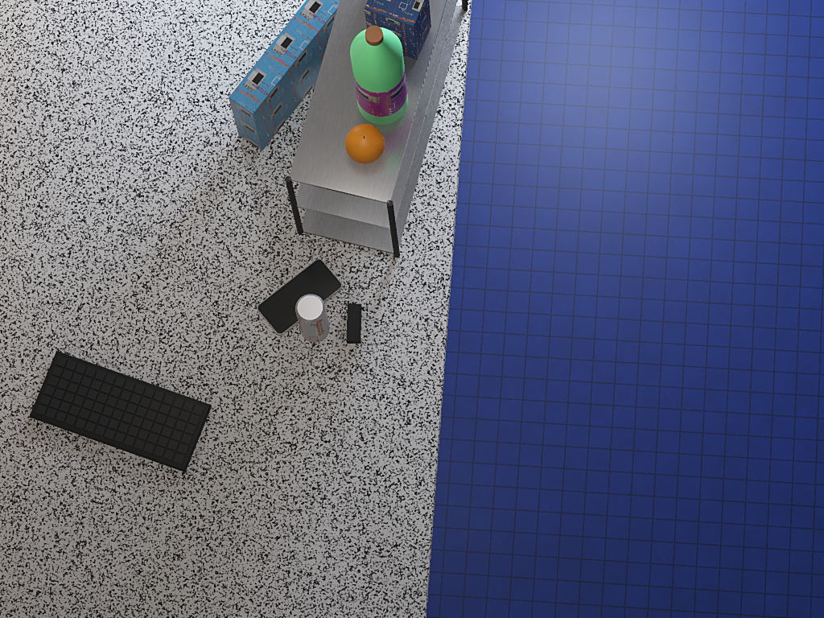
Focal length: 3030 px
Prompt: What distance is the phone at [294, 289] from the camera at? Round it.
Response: 549 centimetres

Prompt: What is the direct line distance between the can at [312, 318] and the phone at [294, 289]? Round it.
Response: 16 centimetres

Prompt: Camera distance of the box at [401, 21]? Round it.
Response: 516 centimetres

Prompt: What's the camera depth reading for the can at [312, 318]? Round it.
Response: 534 centimetres

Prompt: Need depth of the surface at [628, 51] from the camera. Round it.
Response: 635 centimetres

